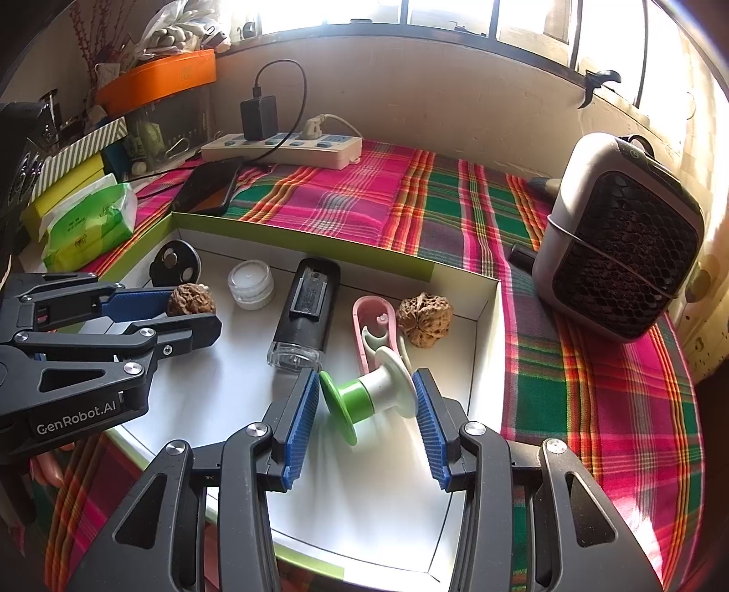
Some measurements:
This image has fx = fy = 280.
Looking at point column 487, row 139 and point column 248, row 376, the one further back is point column 487, row 139.
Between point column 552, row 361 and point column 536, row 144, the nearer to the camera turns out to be point column 552, row 361.
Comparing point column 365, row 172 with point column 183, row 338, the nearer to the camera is point column 183, row 338.
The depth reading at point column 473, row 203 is 27.7 cm.
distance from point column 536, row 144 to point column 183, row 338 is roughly 50.8 cm
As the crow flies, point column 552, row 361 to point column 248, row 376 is 18.0 cm.
